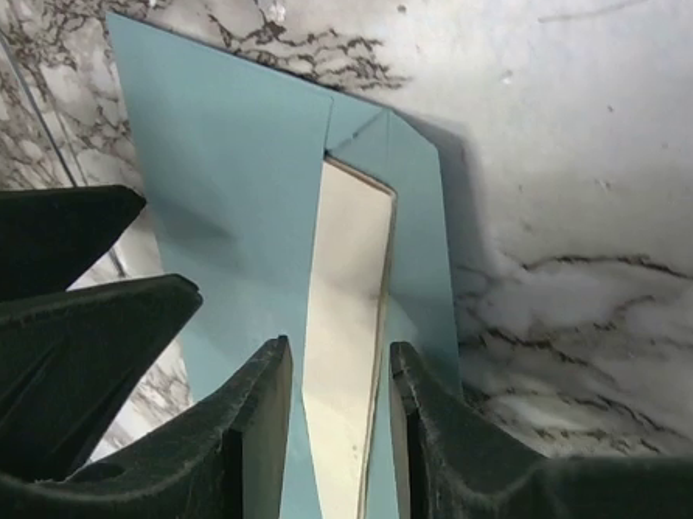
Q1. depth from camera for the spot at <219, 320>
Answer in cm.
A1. 23.8 centimeters.

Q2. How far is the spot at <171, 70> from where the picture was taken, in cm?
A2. 18.4 centimeters.

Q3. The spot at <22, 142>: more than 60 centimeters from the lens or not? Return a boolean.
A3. False

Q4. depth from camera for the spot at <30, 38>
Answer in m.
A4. 0.244 meters.

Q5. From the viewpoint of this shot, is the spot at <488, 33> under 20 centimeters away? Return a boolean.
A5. True

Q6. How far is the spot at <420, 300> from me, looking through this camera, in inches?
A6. 5.9 inches.

